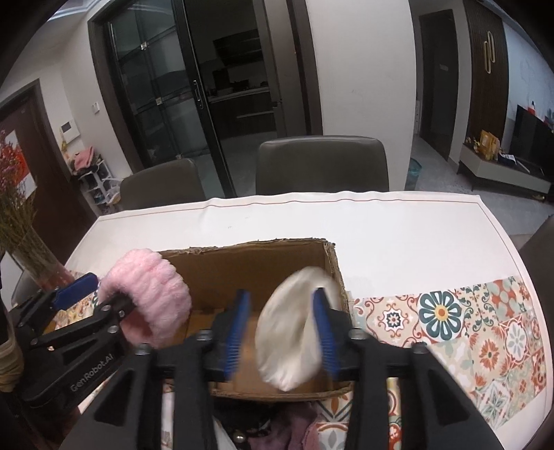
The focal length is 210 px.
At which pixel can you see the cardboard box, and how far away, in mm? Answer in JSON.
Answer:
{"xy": [242, 262], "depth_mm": 239}

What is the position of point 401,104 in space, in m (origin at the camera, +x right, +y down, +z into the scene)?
(0.722, -0.801, 0.933)

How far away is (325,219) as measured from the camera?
0.463 m

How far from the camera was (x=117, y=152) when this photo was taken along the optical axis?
133.0cm

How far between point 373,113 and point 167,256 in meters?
1.298

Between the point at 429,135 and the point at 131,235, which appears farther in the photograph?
the point at 429,135

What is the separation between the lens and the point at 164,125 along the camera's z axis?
130.2 cm

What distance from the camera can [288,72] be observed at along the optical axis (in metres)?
1.077

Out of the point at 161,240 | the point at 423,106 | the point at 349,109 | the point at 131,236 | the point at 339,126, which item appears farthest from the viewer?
the point at 423,106

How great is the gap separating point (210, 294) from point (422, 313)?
13.04 inches

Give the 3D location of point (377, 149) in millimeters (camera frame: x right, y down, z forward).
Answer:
(266, -242, 503)

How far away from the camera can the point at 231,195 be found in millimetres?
1704

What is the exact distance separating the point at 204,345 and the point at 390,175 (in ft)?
5.097

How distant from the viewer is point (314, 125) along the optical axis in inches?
44.95

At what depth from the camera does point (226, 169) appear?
5.075ft

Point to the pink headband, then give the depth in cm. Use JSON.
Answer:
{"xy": [152, 294], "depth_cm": 13.9}

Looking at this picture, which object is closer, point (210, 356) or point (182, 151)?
point (210, 356)

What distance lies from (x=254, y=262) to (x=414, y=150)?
2973 mm

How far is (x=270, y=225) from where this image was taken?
18.60 inches
